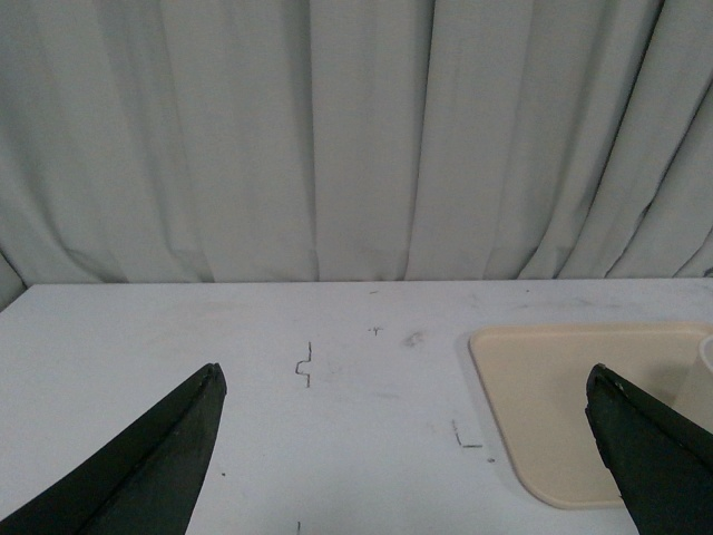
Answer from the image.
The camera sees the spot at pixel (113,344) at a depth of 20.1 inches.
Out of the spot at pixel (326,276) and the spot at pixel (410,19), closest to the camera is the spot at pixel (410,19).
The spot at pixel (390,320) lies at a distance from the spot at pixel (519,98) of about 11.5 inches.
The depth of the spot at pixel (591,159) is 20.3 inches.
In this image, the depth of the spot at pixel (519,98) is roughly 18.9 inches.
